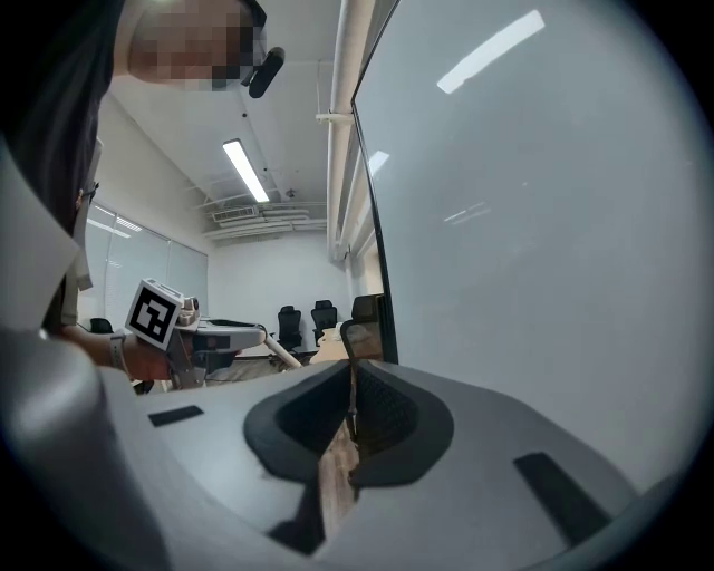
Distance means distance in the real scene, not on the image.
Distance (the point at (312,277), the point at (440,355)) = 340 cm
range to the point at (240,192) = 244 cm
the point at (335,284) camera range = 347 cm
